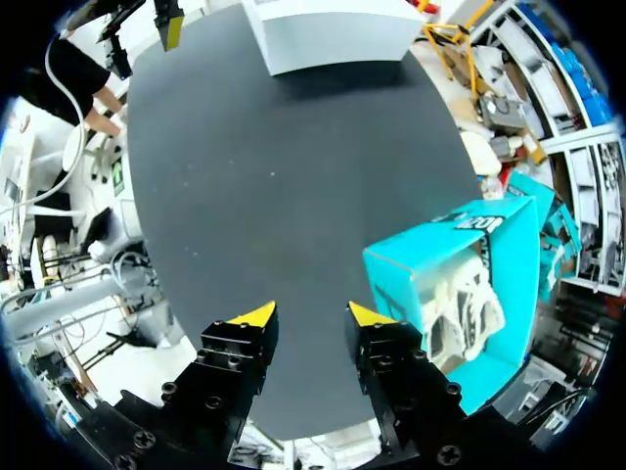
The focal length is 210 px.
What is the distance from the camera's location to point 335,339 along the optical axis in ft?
1.067

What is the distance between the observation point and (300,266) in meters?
0.317

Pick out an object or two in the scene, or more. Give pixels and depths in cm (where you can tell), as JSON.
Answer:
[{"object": "shoebox", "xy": [430, 265], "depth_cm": 16.8}, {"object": "shoe", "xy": [469, 306]}]

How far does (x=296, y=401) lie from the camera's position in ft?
1.072

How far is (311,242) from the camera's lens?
0.317 m

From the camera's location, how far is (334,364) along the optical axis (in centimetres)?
32.7

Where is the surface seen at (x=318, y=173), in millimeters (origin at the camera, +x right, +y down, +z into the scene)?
(8, -90, 315)

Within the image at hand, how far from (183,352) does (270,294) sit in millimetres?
1303

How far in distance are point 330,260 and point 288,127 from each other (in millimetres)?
226

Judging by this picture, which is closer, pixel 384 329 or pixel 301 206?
pixel 384 329

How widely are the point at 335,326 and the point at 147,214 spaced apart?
1.306 feet

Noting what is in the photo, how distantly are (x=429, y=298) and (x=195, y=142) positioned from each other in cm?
45.8

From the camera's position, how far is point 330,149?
31.5 centimetres

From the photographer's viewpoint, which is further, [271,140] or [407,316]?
[271,140]

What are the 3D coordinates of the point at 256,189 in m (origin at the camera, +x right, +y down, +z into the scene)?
(-0.088, -0.066, 0.309)

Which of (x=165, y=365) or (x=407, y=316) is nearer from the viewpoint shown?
(x=407, y=316)

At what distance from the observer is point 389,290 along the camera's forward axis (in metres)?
0.235

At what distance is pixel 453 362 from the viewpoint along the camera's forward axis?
34.4 cm
